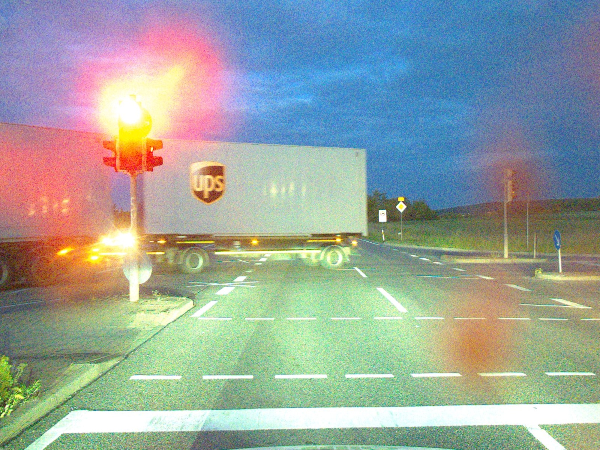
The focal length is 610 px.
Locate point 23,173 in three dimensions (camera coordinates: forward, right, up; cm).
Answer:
(1545, -696, 124)

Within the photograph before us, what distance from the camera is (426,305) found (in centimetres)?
1133

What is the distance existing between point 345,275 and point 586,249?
18.9m

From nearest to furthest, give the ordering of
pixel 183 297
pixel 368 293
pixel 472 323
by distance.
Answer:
pixel 472 323, pixel 183 297, pixel 368 293

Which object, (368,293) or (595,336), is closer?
(595,336)

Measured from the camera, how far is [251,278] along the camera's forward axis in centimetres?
1710

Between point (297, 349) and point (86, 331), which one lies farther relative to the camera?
point (86, 331)

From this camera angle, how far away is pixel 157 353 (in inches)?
283

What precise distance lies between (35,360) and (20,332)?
245 centimetres

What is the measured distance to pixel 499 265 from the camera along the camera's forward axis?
2294 centimetres

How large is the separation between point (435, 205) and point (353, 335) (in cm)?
3844

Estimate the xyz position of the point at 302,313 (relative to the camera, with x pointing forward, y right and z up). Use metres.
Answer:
(10.45, 0.05, -1.45)

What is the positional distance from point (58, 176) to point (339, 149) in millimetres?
8918

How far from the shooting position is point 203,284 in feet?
50.1

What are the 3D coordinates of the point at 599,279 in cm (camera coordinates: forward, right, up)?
(1689, 846, -146)

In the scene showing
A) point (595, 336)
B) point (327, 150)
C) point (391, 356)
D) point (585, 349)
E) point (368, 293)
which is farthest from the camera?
point (327, 150)

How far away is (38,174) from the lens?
1574cm

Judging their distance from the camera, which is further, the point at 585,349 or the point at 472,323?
the point at 472,323

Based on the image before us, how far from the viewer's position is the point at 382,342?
7818 millimetres

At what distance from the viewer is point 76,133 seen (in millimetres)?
16718

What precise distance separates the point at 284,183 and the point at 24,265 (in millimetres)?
8058

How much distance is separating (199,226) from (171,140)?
2.66m

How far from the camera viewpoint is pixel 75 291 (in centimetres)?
1439
